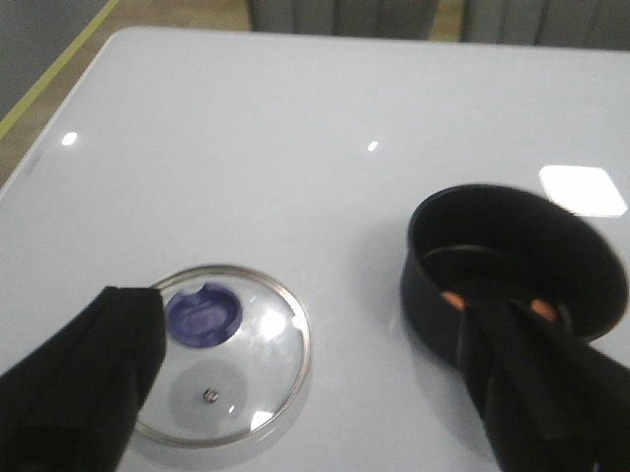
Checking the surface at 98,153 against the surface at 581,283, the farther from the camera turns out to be the surface at 98,153.
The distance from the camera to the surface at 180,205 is 530 mm.
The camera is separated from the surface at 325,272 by 474 mm.
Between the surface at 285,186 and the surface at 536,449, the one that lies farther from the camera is the surface at 285,186.
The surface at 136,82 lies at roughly 693 mm from the camera.
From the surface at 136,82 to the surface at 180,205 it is 265 mm.
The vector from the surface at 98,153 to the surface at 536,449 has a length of 596 mm.
